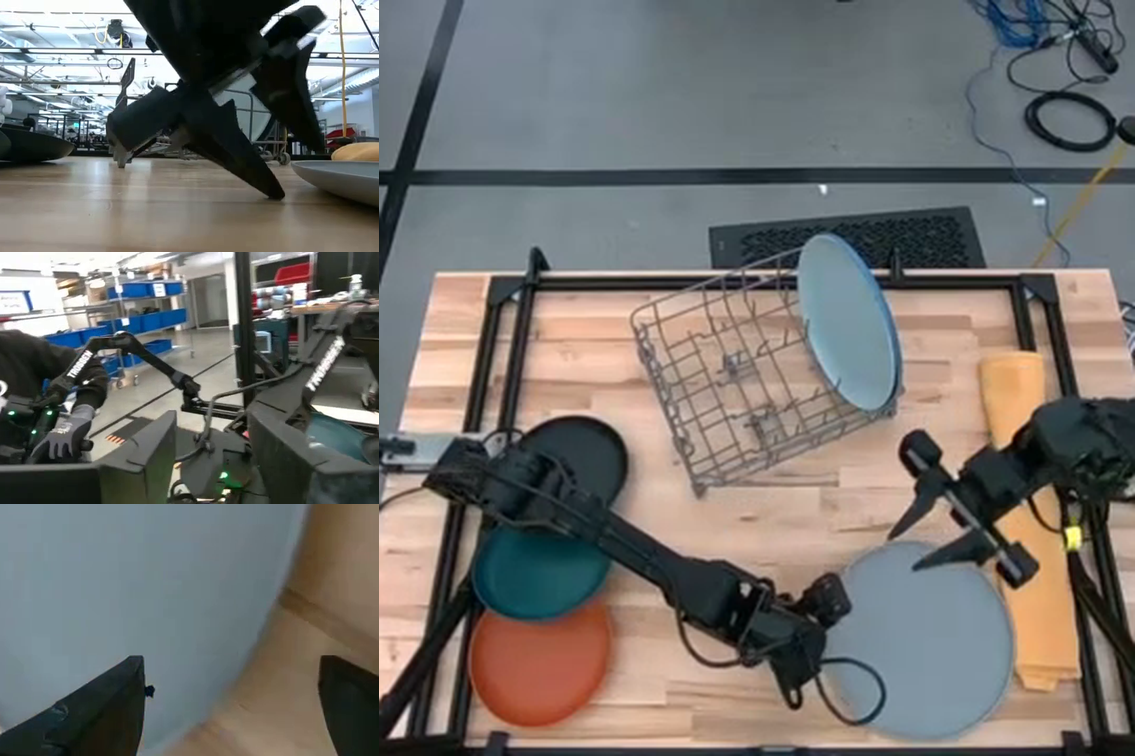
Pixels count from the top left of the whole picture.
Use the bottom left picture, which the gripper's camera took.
Depth aside, aligning with the plate near (x=107, y=545) needs a move of 50 millimeters to the left and 26 millimeters up.
Measured along the approach axis, the fingertips are short of the plate near (x=107, y=545) by 60 millimeters.
